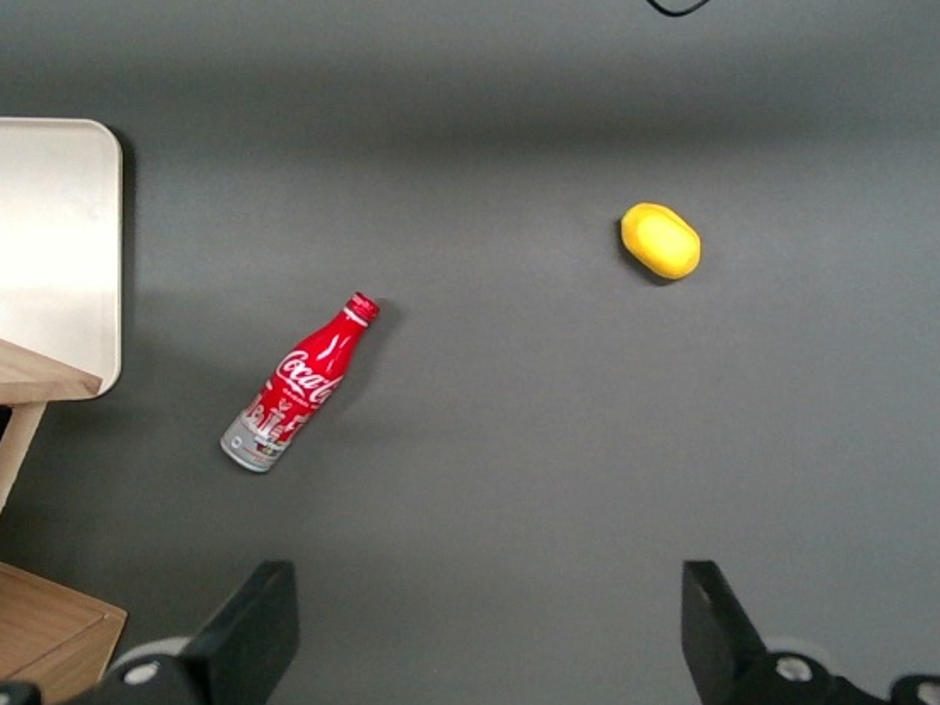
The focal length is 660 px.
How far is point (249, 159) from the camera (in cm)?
63.8
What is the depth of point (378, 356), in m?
0.643
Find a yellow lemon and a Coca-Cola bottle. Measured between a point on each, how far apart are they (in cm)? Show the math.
Yellow lemon: at (658, 235), depth ≈ 60.0 cm
Coca-Cola bottle: at (309, 373), depth ≈ 59.3 cm
Difference in the image plane ≈ 34.1 cm
Depth difference = 60.0 − 59.3 = 0.7 cm
Total distance = √(difference in the image plane² + depth difference²) = √(34.1² + 0.7²) = 34.1 cm
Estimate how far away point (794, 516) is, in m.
0.653
